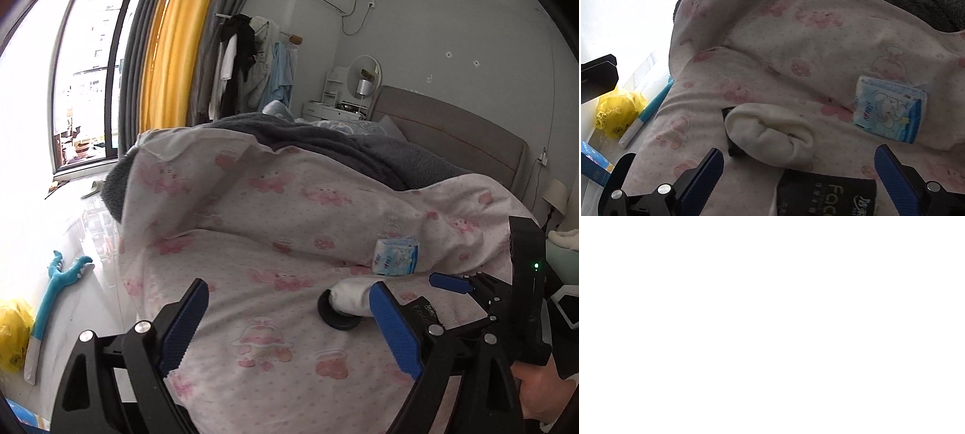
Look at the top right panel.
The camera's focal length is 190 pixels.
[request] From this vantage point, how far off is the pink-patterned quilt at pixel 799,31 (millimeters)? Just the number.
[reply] 241
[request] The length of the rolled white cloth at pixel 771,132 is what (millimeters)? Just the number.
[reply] 71
